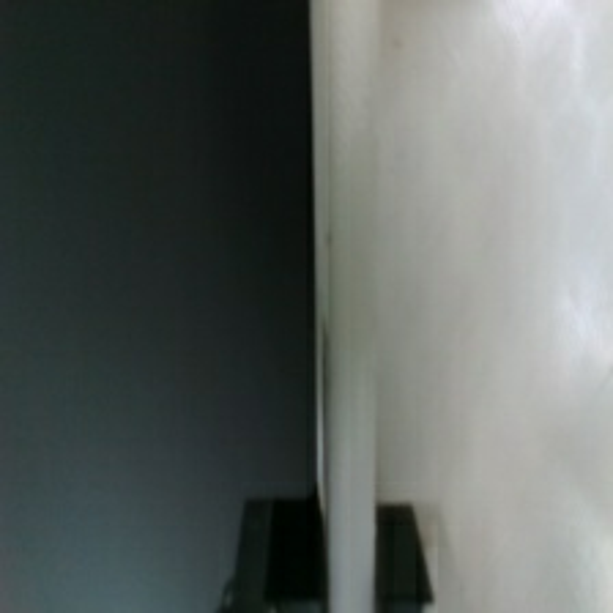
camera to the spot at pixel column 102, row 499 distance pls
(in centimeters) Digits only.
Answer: 12.5
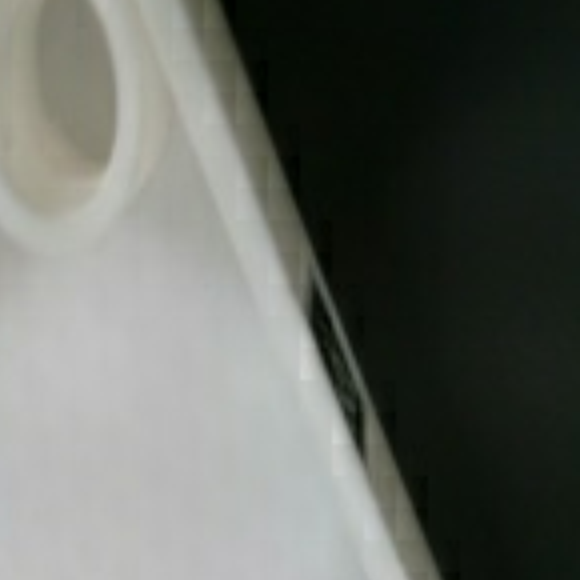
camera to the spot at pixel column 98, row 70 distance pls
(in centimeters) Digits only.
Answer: 14.2
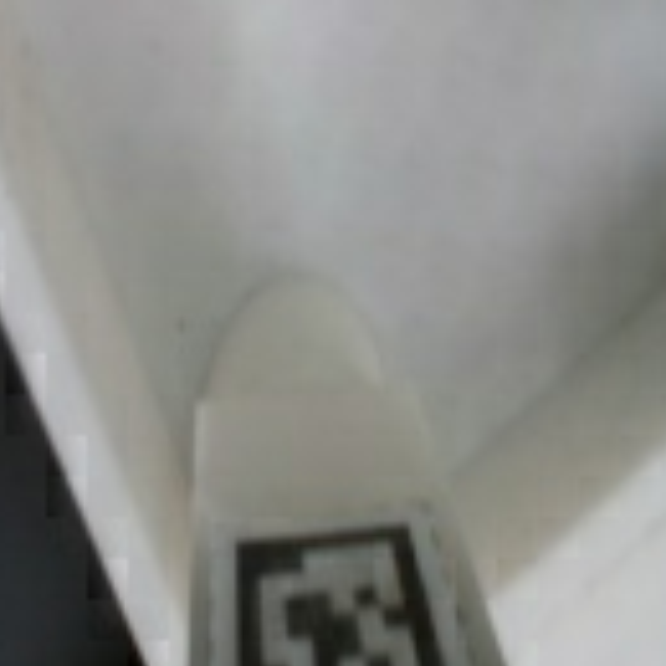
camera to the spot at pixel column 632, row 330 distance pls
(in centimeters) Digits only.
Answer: 14.6
